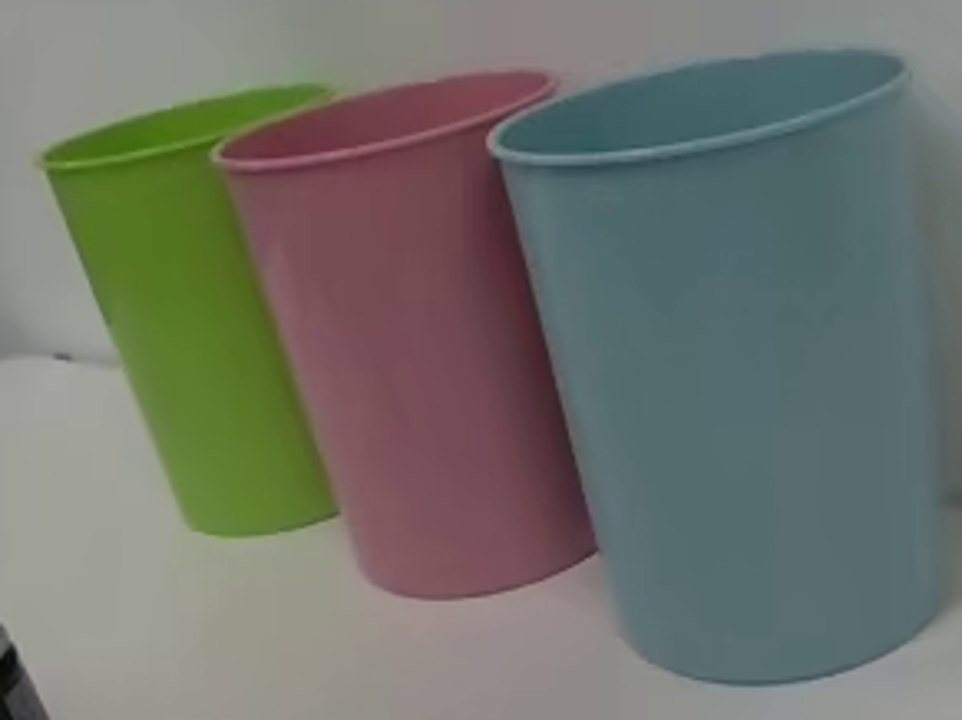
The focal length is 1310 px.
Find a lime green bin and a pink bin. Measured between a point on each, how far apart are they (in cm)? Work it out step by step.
Lime green bin: at (193, 298), depth: about 67.7 cm
Pink bin: at (418, 328), depth: about 56.9 cm
Difference across the image: about 13.8 cm
Depth difference = 67.7 - 56.9 = 10.8 cm
Straight-line distance = sqrt(difference across the image^2 + depth difference^2) = sqrt(13.8^2 + 10.8^2) = 17.5 cm
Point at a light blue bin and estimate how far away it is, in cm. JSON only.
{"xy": [738, 361], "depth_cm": 46.0}
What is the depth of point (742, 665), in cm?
52.1
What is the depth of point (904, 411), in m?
0.499
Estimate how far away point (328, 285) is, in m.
0.564
